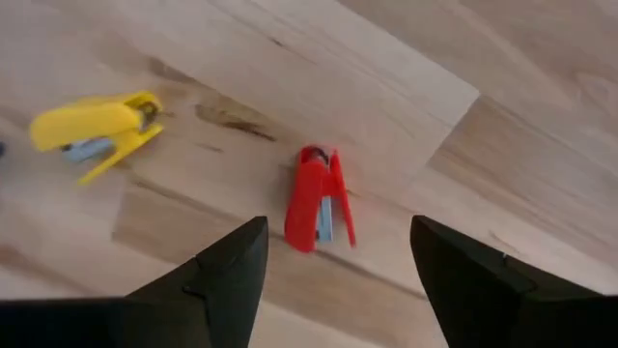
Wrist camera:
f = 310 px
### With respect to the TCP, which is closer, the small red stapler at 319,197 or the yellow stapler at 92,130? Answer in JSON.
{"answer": "small red stapler"}

